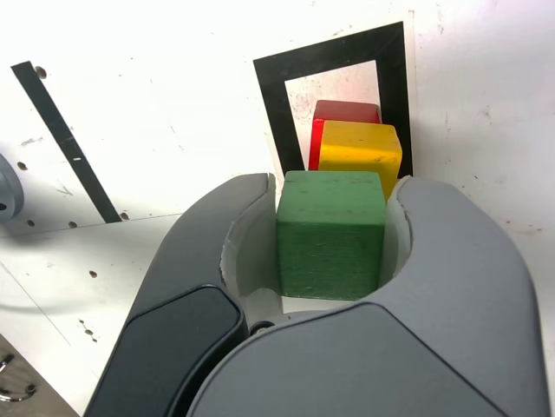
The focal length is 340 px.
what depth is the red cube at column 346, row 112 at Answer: about 8.7 inches
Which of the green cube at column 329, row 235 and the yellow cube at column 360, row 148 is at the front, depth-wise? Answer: the green cube
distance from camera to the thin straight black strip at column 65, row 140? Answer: about 11.4 inches
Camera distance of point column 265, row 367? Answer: about 2.2 inches
